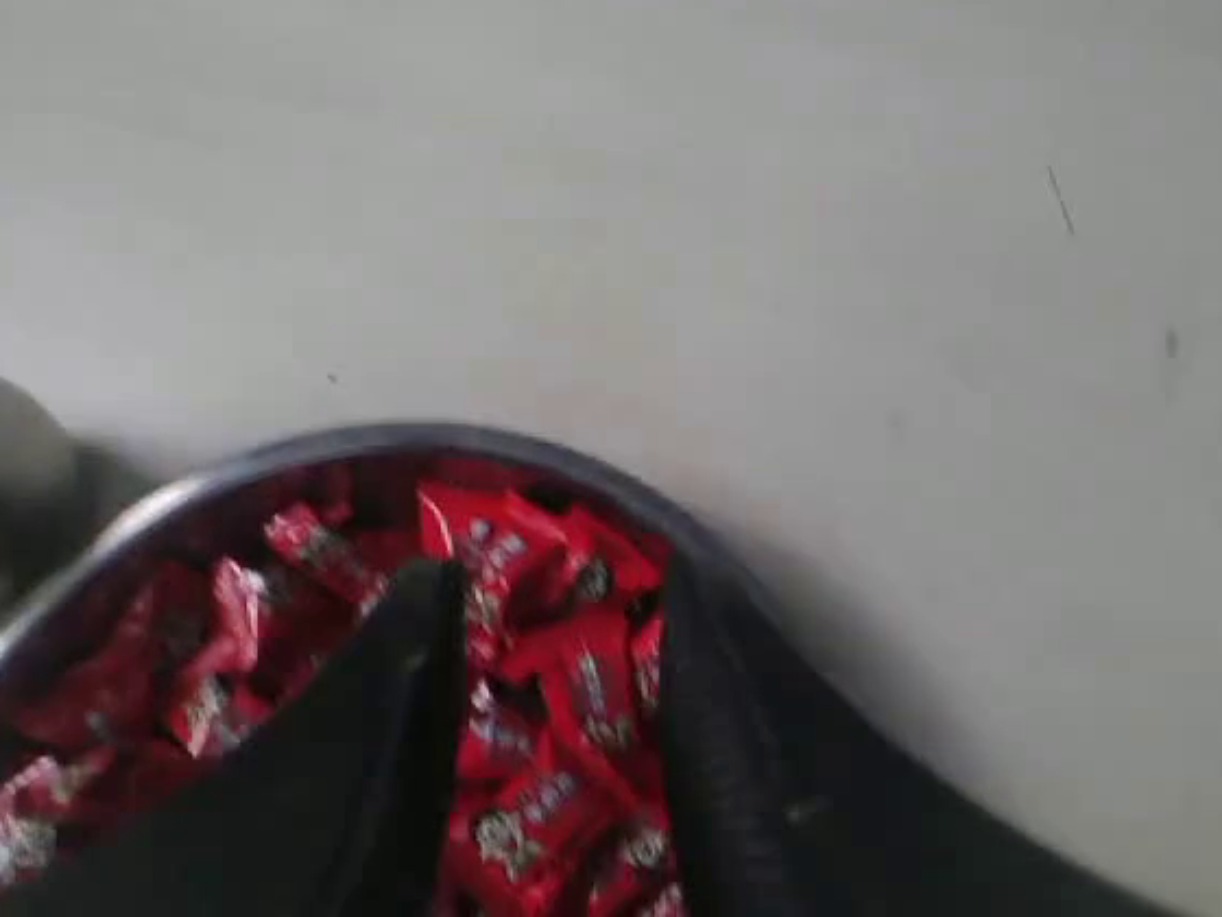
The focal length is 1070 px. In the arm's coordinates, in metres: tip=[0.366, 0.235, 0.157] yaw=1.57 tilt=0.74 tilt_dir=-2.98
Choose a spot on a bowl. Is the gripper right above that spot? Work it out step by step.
Bowl: pixel (201, 514)
Going straight down, the gripper lands at: (639, 707)
Error right in the picture: about -0.113 m
Error up in the picture: about 0.047 m
Picture right, in the arm's axes = (cos(yaw), sin(yaw)) = (cos(1.57), sin(1.57)) = (0.001, 1.000)
Picture up, in the arm's axes = (-sin(yaw), cos(yaw)) = (-1.000, 0.001)
Move = error right * picture right + error up * picture up = -0.113 * (0.001, 1.000) + 0.047 * (-1.000, 0.001) = (-0.047, -0.113) m
New position = tip + move = (0.366, 0.235) + (-0.047, -0.113) = (0.319, 0.122) m
Length of the move = sqrt((-0.047)^2 + (-0.113)^2) = 0.122 m
Lined up (within 0.02 m)? 0.122 >= 0.02, so no
